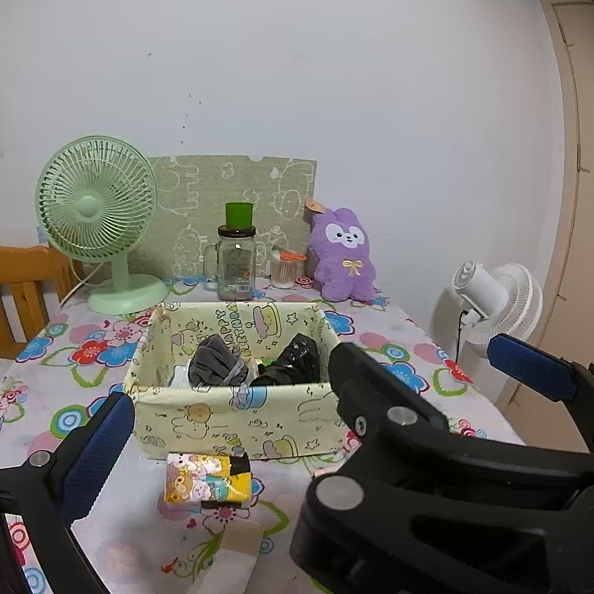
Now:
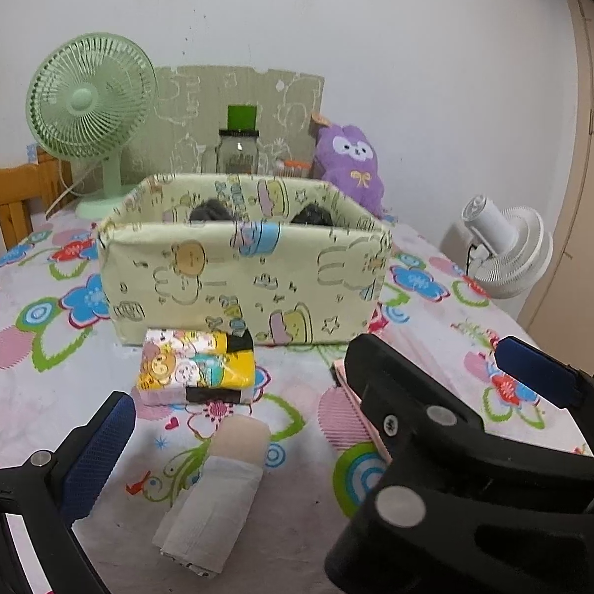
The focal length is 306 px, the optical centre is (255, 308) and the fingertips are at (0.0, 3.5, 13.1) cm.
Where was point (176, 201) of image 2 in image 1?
[183, 326]
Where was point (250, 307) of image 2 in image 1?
[247, 439]
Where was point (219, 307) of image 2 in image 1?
[223, 440]
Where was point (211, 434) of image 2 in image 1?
[220, 531]
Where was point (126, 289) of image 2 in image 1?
[150, 429]
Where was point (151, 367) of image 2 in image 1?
[174, 486]
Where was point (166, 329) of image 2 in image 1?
[183, 454]
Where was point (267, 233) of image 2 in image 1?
[257, 395]
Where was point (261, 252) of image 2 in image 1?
[253, 407]
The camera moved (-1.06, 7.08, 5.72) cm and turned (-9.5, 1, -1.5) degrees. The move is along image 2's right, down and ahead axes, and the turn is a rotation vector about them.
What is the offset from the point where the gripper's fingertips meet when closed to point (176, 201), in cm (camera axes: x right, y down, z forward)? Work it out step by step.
In image 1: (183, 326)
Lens distortion: too large to triangulate
Depth by eye ≈ 29.6 cm
Right of the camera ≈ -8.1 cm
Down from the camera ≈ -11.2 cm
Offset = (right, down, depth) − fingertips = (-8.1, -11.2, 29.6) − (0.0, 3.5, 13.1) = (-8.1, -14.7, 16.5) cm
Would closing now pinch that exact spot? no
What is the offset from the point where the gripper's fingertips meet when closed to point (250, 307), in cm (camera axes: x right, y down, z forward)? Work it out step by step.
In image 1: (247, 439)
Lens distortion: too large to triangulate
Depth by eye ≈ 20.5 cm
Right of the camera = (x − centre x) × depth ÷ focal length = (250 − 255) × 20.5 ÷ 306 = -0.3 cm
Down from the camera = (y − centre y) × depth ÷ focal length = (307 − 308) × 20.5 ÷ 306 = -0.1 cm
Offset = (right, down, depth) − fingertips = (-0.3, -0.1, 20.5) − (0.0, 3.5, 13.1) = (-0.3, -3.6, 7.4) cm
Would closing now pinch that exact spot? no
